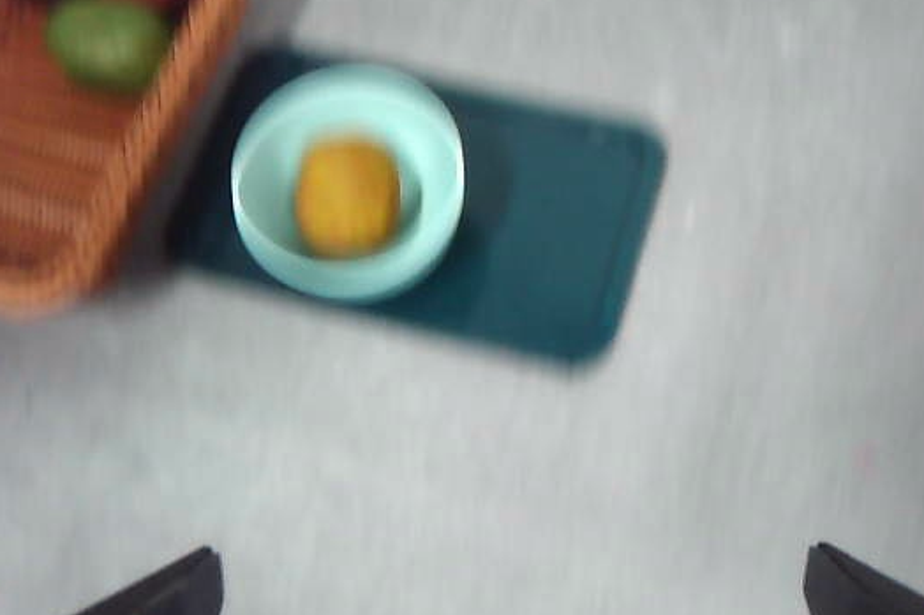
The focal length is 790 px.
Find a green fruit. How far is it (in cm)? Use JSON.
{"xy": [104, 39], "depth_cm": 44.2}
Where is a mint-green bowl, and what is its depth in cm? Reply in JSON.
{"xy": [371, 101], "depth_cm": 43.5}
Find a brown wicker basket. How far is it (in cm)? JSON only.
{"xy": [46, 163], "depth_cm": 47.8}
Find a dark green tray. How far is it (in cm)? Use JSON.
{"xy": [531, 277], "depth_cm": 44.8}
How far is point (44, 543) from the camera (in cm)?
42.1
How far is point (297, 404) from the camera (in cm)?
43.8
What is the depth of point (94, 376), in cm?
44.7
